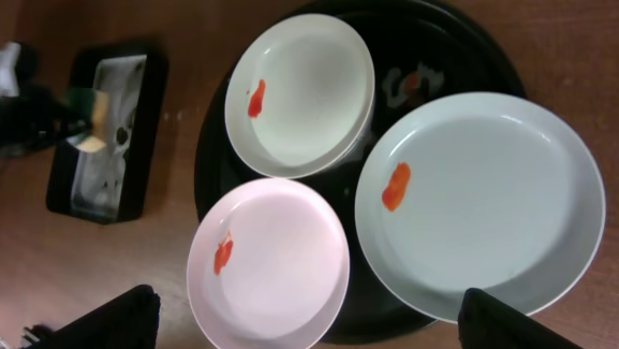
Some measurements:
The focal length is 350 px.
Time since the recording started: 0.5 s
> Along the viewing direction, how far away is the black tray near x=438, y=28?
~34.0 cm
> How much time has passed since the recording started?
0.5 s have passed since the recording started.
> How far off is the point at x=413, y=234 from whoever took this picture?
~32.1 cm
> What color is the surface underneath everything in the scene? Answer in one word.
Brown
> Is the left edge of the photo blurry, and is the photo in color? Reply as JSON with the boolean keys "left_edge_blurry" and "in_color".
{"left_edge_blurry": true, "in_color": true}
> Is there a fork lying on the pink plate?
No, there is no fork on the pink plate.
> What's the z-distance of the point at x=374, y=103 from the camera?
~36.5 cm
> Which is nearer to the camera, would you say: the point at x=413, y=173 or the point at x=106, y=164?
the point at x=413, y=173
